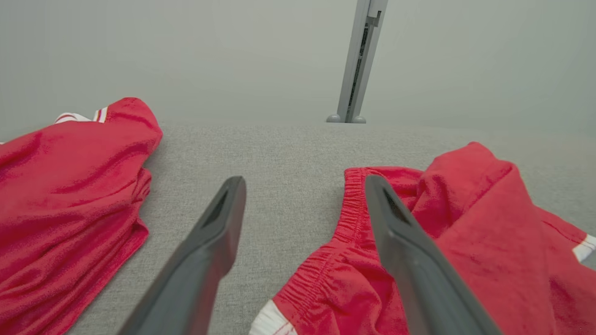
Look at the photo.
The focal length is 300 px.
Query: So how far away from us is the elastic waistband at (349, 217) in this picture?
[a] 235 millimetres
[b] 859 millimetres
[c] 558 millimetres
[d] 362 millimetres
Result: a
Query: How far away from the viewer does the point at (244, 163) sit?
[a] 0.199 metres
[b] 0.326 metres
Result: b
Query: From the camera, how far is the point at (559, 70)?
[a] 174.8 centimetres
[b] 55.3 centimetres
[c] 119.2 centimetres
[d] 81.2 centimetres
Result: d
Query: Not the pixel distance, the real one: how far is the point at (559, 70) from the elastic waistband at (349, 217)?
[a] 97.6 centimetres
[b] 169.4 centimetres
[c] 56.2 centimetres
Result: a
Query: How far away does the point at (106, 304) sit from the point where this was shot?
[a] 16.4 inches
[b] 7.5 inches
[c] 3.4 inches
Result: b
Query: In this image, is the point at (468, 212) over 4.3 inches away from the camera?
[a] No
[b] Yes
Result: b
